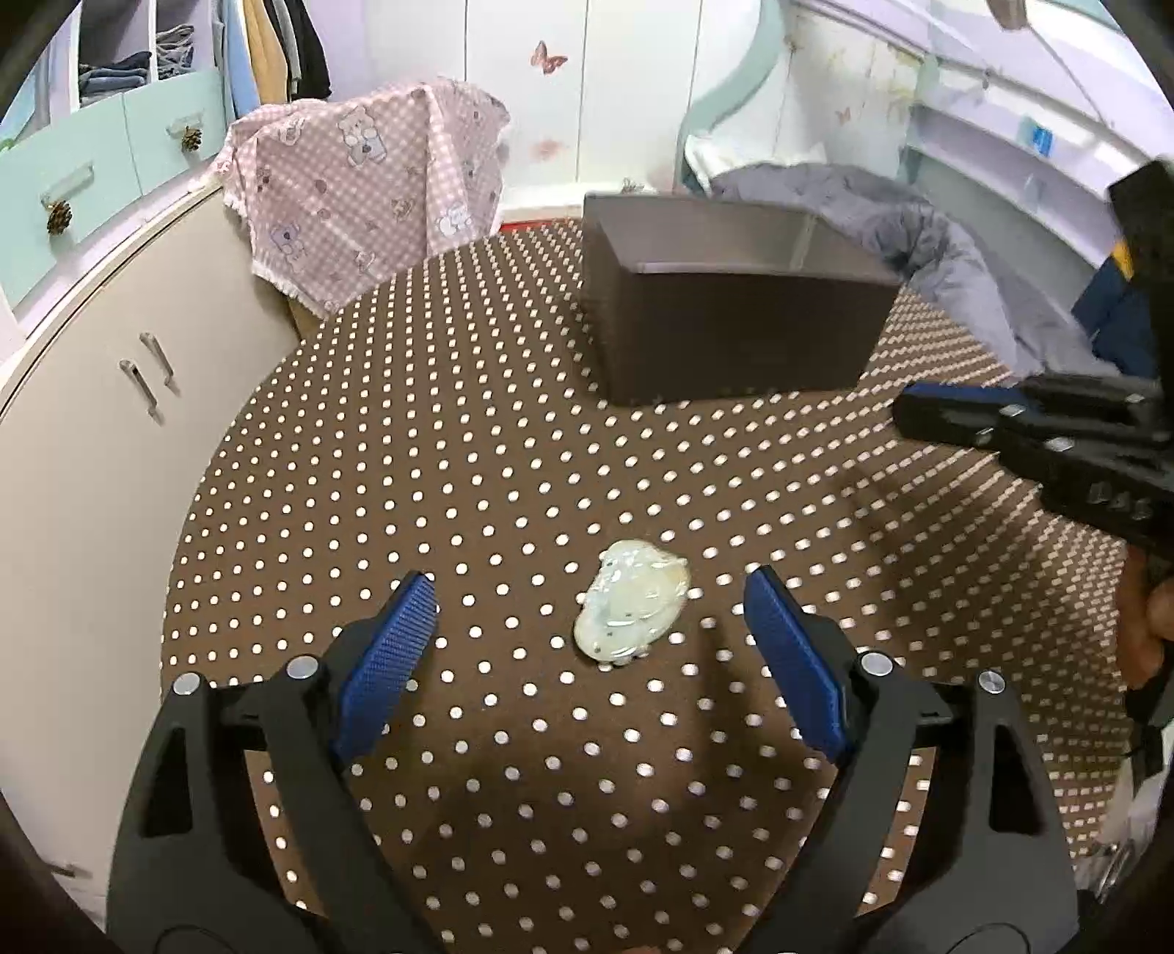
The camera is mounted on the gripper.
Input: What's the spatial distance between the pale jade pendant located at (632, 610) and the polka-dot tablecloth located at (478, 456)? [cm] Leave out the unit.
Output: 8.8
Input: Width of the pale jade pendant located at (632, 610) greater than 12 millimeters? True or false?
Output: true
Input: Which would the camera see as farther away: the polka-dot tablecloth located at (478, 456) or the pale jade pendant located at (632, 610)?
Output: polka-dot tablecloth
